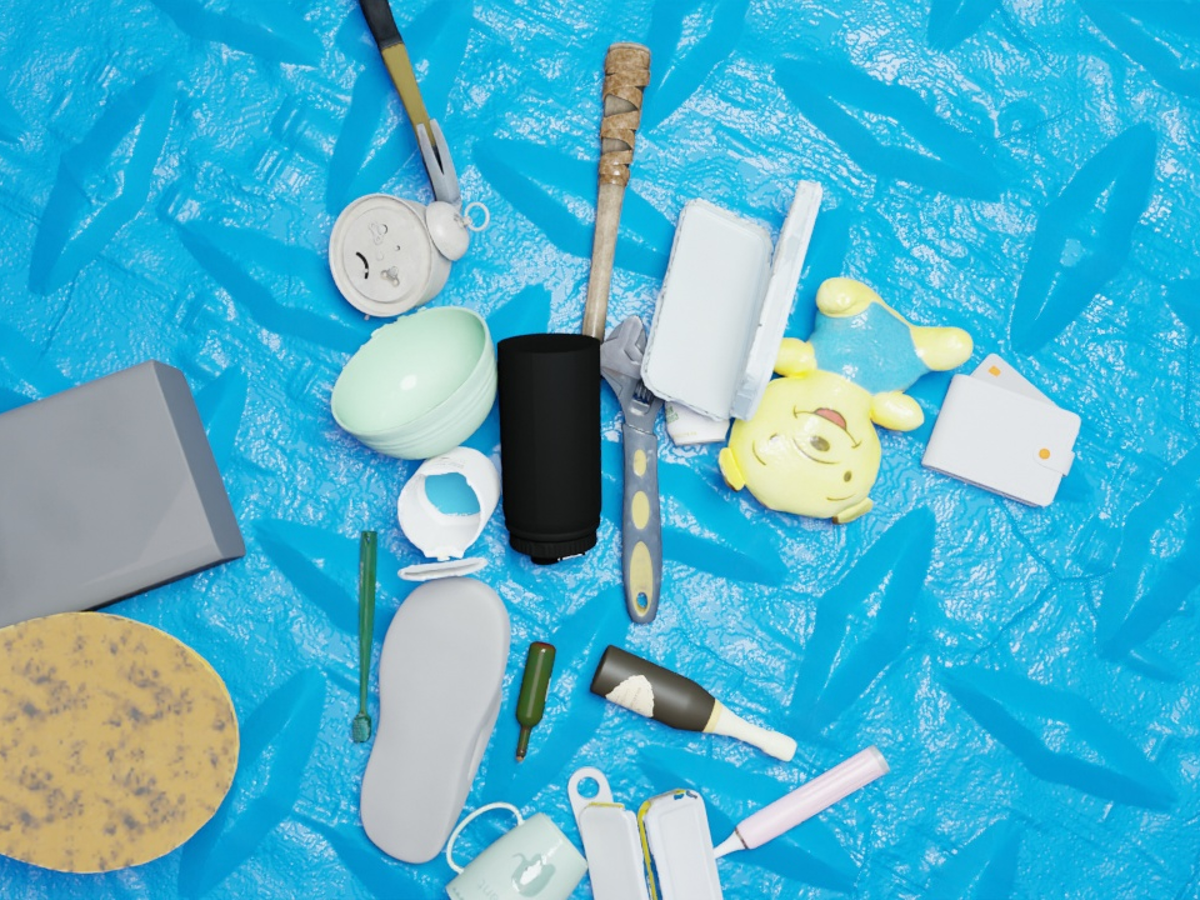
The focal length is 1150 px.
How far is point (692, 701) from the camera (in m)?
0.98
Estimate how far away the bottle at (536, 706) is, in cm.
101.6
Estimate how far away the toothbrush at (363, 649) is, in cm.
102.6
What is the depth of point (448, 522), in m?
0.92
